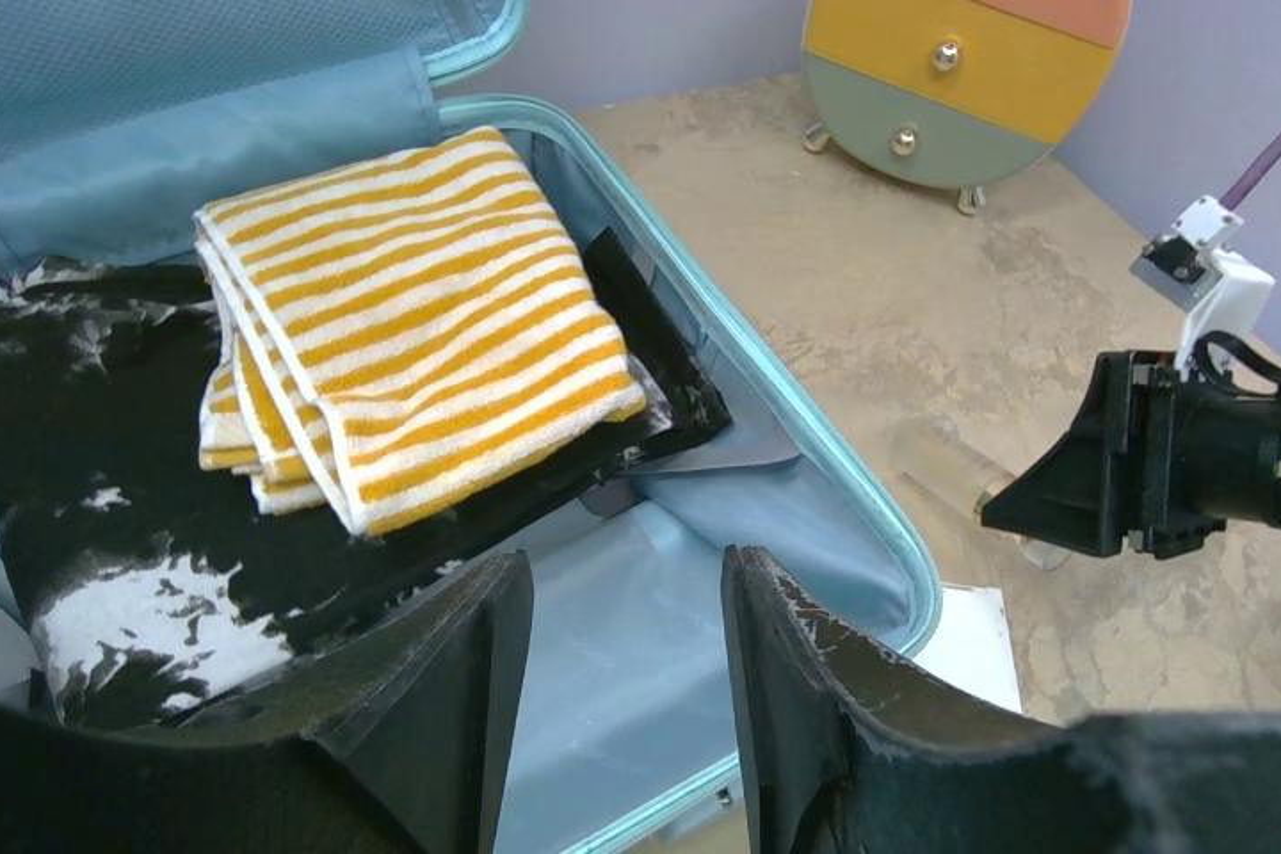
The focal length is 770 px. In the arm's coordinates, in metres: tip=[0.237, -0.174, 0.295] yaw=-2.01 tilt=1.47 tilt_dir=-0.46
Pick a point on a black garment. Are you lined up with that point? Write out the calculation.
Black garment: pixel (127, 529)
Where the gripper would land if it went straight down: (570, 819)
Offset right in the image: about -0.202 m
Offset up in the image: about 0.096 m
Image right, in the arm's axes = (cos(yaw), sin(yaw)) = (cos(-2.01), sin(-2.01)) = (-0.425, -0.905)
Image up, in the arm's axes = (-sin(yaw), cos(yaw)) = (0.905, -0.425)
Move = offset right * image right + offset up * image up = -0.202 * (-0.425, -0.905) + 0.096 * (0.905, -0.425) = (0.173, 0.142) m
New position = tip + move = (0.237, -0.174) + (0.173, 0.142) = (0.410, -0.032) m
Distance to move = sqrt(0.173^2 + 0.142^2) = 0.224 m
Lined up (within 0.02 m)? 0.224 >= 0.02, so no
